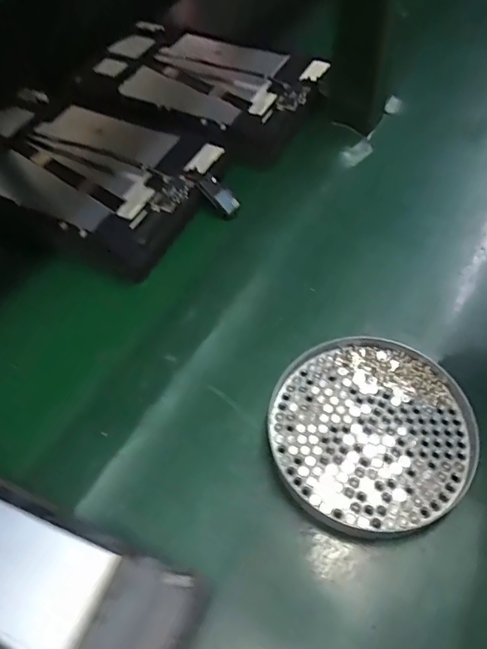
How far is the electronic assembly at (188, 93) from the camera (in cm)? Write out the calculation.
Opposite edges: (107, 49), (306, 117)
Actual size ≈ 20.7 cm
Size in the image = √((306 − 107)² + (117 − 49)²) = 210 px
Focal length ≈ 480 px
Distance from the camera = focal length × actual size / size in the image = 480 × 20.7 / 210 = 47.3 cm
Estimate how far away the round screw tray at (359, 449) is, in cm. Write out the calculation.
Opposite edges: (267, 438), (479, 438)
Actual size ≈ 12.6 cm
Size in the image = 479 − 267 = 212 px
Distance from the camera = focal length × actual size / size in the image = 480 × 12.6 / 212 = 28.5 cm
